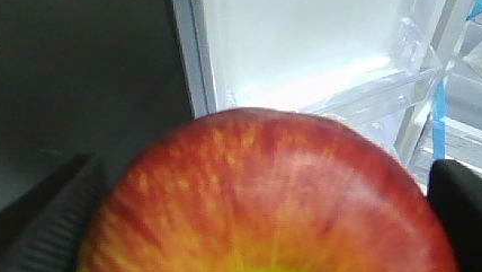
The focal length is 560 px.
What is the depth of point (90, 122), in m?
1.588
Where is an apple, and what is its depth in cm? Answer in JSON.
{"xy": [262, 227], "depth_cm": 9.1}
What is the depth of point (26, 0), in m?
1.910
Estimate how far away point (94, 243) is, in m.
0.096
